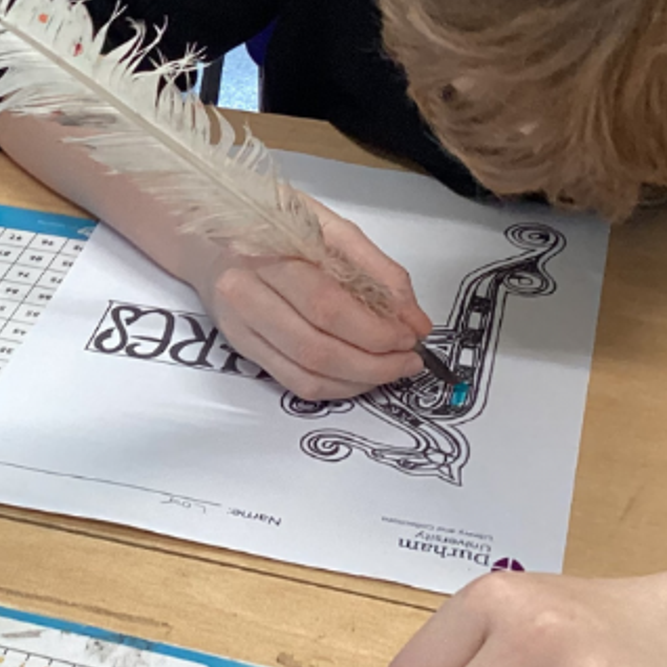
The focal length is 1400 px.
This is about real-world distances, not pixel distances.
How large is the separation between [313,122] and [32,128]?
228 millimetres

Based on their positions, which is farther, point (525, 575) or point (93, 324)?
point (93, 324)

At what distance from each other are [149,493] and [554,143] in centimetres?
27

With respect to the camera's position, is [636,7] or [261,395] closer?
[636,7]

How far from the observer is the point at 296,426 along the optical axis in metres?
0.80

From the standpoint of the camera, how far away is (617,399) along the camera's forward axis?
82 centimetres

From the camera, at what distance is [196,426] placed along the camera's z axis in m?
0.79

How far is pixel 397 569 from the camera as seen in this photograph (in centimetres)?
70

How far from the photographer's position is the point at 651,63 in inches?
24.3

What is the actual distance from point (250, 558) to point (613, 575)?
0.18 m

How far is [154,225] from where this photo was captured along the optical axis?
3.02 feet

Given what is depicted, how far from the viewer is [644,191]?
0.91m

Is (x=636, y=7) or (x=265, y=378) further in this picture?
(x=265, y=378)

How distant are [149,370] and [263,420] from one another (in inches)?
3.1

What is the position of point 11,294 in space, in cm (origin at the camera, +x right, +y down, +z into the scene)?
(-21, -2, 89)

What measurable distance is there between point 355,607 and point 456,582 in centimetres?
5

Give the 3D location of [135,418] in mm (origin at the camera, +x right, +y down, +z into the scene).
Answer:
(-111, 47, 791)

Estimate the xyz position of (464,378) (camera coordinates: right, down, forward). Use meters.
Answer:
(0.08, 0.03, 0.83)

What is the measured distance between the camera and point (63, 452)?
2.50ft

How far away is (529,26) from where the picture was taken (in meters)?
0.63

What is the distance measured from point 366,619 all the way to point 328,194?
39 centimetres
